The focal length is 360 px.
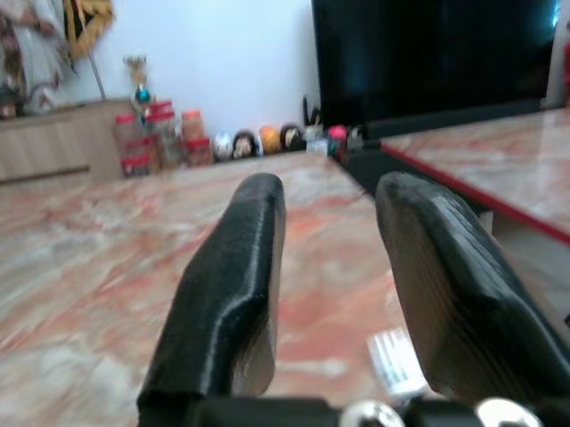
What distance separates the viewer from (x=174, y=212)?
2.054 ft

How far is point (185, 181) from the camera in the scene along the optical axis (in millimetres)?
816

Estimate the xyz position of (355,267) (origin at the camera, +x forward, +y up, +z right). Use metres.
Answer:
(0.383, -0.060, 0.076)

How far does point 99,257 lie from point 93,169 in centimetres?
82.3

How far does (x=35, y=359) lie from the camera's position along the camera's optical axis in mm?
314

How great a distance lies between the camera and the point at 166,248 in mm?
491

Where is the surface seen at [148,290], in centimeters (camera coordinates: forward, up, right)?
(39.7, -8.8, -15.2)

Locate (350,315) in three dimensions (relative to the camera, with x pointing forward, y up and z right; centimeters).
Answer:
(31.1, -9.1, 5.7)

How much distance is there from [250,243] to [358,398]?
212mm

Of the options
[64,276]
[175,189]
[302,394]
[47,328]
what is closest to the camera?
[302,394]

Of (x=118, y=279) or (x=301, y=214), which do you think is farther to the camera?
(x=301, y=214)

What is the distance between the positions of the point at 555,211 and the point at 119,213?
0.675 m

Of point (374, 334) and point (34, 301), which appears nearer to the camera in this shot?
point (374, 334)

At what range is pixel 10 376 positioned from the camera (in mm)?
299

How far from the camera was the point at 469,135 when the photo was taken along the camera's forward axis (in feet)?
2.805

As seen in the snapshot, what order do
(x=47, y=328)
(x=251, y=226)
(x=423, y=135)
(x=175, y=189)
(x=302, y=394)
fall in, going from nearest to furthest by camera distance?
(x=251, y=226), (x=302, y=394), (x=47, y=328), (x=175, y=189), (x=423, y=135)

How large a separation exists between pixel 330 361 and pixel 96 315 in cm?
24.8

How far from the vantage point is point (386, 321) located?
29.7 centimetres

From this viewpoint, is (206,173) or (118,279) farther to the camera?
(206,173)

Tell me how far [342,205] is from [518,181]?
26.6 centimetres

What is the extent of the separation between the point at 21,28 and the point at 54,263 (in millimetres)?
1258

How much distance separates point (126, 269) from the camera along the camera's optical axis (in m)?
0.449

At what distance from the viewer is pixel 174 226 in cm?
56.3
